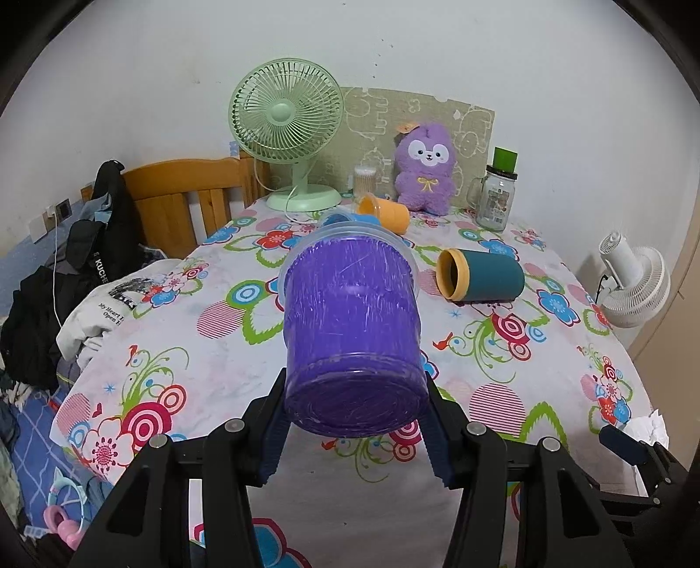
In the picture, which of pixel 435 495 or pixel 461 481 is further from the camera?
pixel 435 495

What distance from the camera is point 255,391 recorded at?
0.21m

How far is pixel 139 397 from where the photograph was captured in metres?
0.18

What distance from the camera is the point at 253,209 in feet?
1.78

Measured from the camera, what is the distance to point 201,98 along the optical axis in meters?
0.50

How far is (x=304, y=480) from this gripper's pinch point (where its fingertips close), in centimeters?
9.2

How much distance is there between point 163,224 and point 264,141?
589 millimetres

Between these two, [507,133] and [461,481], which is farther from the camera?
[507,133]

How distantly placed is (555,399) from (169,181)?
100.6cm

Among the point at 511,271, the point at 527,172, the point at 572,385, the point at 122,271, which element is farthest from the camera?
the point at 122,271

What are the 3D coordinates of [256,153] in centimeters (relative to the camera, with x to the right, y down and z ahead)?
(-18.6, -29.3, 44.0)

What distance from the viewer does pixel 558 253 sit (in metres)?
0.65

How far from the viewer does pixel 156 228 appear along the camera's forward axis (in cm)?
74.4

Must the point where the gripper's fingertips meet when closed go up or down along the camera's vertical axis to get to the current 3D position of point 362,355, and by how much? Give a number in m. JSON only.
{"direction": "up", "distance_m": 0.019}

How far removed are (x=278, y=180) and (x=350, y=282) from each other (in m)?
0.68

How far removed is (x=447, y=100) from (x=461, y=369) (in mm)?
612

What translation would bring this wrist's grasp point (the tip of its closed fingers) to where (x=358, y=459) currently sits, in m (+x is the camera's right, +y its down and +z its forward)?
(0.004, 0.075, 0.036)

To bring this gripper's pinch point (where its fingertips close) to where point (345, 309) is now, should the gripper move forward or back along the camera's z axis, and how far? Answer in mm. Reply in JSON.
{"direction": "back", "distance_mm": 37}

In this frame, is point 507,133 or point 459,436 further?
point 507,133

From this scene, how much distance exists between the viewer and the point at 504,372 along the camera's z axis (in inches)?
8.98

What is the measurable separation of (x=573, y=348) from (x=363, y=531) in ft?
1.02

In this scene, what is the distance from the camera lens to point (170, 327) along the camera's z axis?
0.836 ft

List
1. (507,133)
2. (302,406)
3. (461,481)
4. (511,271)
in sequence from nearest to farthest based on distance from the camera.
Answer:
(461,481) < (302,406) < (511,271) < (507,133)

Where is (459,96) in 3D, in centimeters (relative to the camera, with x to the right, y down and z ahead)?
(25.6, -49.8, 46.2)

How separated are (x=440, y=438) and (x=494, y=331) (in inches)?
9.37

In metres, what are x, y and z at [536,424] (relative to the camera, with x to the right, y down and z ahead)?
(0.163, 0.106, 0.181)

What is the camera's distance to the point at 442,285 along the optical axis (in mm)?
331
